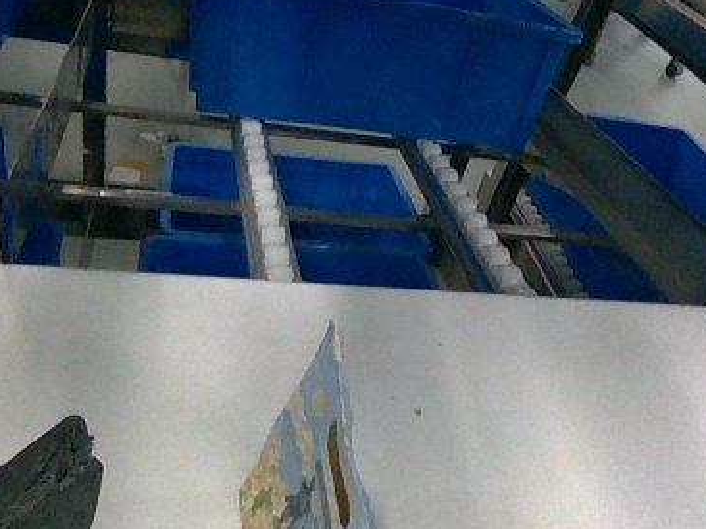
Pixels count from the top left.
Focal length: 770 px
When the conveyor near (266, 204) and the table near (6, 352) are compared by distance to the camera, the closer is the table.
